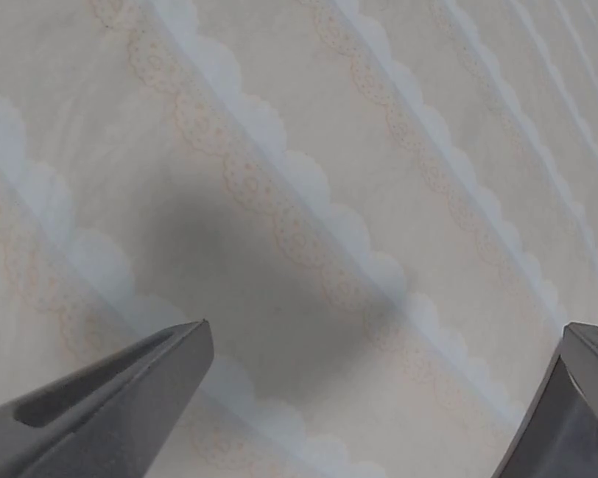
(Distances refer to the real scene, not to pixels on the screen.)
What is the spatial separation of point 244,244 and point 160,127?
0.170 feet

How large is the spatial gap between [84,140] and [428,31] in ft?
0.583

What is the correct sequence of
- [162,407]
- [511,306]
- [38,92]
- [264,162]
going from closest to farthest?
1. [162,407]
2. [38,92]
3. [264,162]
4. [511,306]

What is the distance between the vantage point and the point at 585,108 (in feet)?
0.865

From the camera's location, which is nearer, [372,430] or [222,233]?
[222,233]

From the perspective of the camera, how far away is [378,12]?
0.170 meters

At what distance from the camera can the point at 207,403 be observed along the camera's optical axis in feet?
0.455

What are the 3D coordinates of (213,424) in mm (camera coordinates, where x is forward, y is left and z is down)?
(139, 32, 68)

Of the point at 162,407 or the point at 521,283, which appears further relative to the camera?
the point at 521,283

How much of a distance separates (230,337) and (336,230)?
0.059 m

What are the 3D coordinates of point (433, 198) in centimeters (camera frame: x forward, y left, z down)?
(18.4, -6.7, -1.9)

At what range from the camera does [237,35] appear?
14.1 centimetres

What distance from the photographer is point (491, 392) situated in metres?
0.203

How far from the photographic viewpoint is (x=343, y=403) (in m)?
0.162

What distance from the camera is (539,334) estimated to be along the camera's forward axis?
0.736ft

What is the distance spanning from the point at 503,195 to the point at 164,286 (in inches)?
7.39

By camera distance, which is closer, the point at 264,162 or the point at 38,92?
the point at 38,92

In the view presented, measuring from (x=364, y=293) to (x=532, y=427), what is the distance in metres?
0.160

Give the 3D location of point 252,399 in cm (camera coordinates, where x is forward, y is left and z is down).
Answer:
(14.6, 1.9, 6.0)

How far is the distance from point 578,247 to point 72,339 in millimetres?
313

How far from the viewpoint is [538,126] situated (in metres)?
0.228

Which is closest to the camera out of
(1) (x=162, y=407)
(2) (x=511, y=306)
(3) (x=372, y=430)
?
(1) (x=162, y=407)

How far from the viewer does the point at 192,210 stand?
13.7cm
